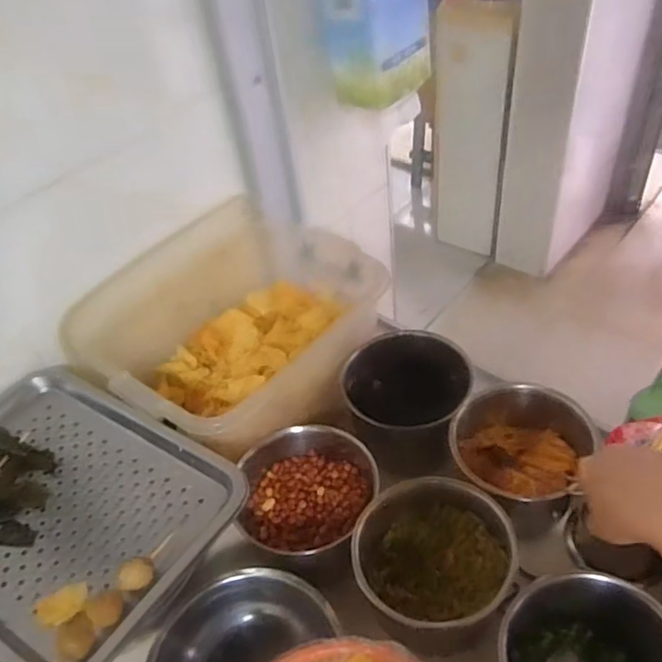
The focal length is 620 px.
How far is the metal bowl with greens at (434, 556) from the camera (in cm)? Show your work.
Edge pixels: (434, 477), (434, 655)
True size ~ 19.9 cm
Size in the image = 655 - 477 = 178 px
Distance from the camera = focal length * true size / size in the image = 620 * 19.9 / 178 = 69.3 cm
